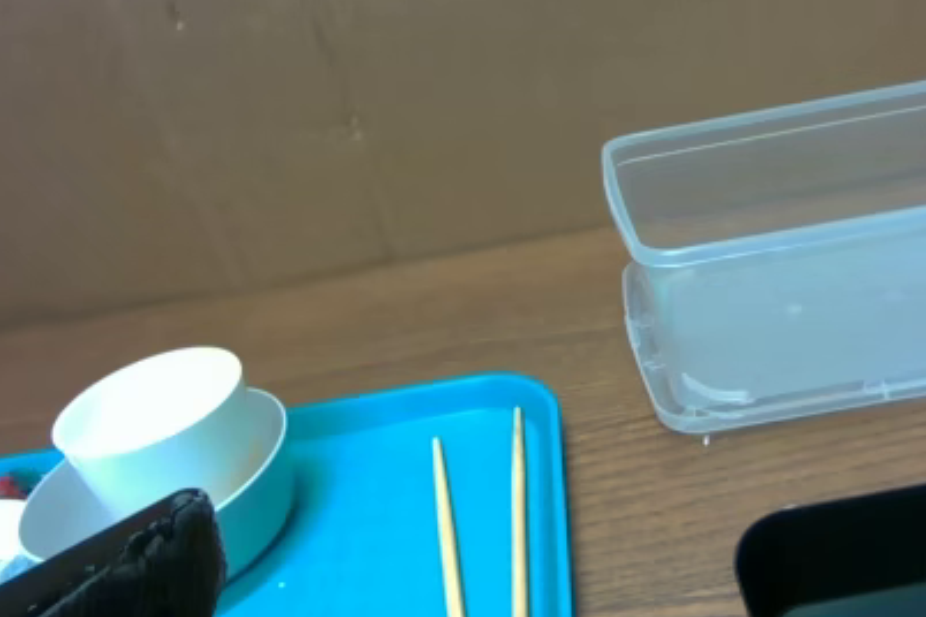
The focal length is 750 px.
[request] How far are the gripper fingertips from the white cup near (173, 397)? I need it in mm.
[reply] 318 mm
